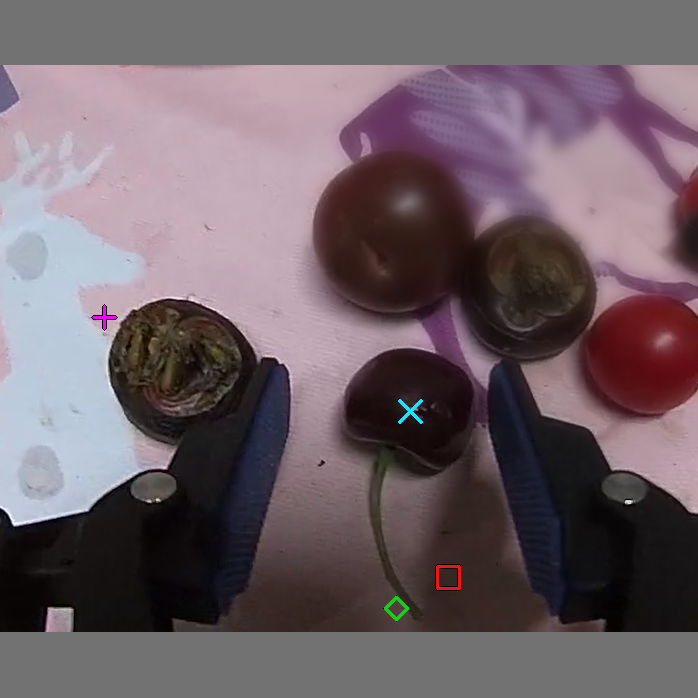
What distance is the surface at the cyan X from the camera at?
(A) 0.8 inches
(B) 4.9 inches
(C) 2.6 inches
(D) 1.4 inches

B

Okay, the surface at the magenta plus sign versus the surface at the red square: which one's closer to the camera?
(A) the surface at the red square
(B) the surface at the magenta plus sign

A

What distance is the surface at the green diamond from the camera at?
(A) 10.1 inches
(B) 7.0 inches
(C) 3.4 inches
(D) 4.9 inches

D

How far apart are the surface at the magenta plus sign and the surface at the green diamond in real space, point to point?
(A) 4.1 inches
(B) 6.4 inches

A

